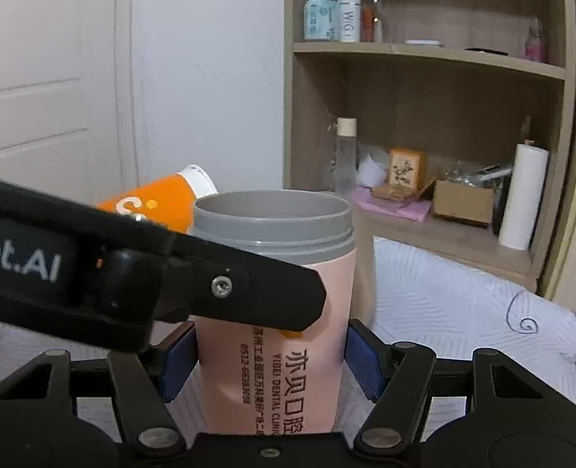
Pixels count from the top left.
Distance of the point at (113, 185) from camera < 41 in?

nope

Distance of the point at (67, 138) from camera < 24 in?

nope

Distance of the point at (294, 58) from camera < 50 in?

yep

Distance of the point at (15, 15) from camera < 20 in?

nope

Distance of the point at (352, 55) from camera < 37 in?

yep

Distance of the point at (575, 376) from camera < 4 in?

nope

